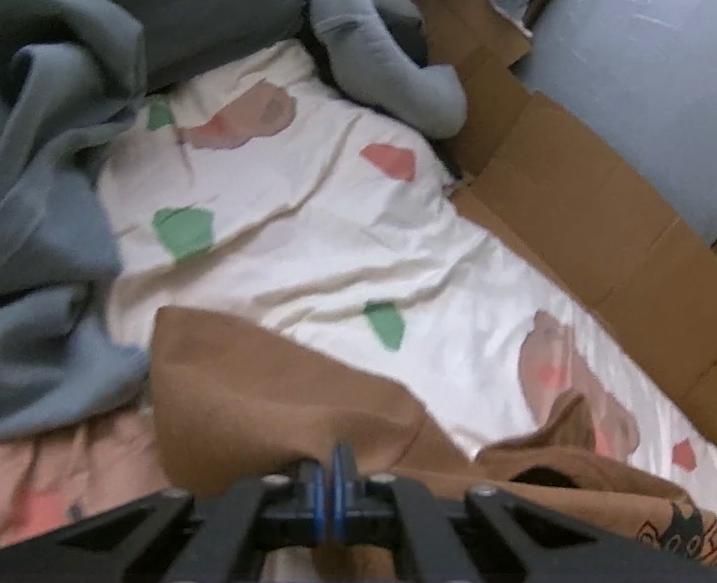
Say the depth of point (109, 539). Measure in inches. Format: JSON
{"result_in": 2.7}
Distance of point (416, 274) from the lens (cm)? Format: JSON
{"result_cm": 44.8}
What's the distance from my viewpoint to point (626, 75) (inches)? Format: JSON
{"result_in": 24.3}
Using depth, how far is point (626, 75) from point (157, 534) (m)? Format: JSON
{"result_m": 0.833}
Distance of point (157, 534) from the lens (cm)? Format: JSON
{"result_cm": 6.9}
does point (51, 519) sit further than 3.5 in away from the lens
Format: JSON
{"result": true}
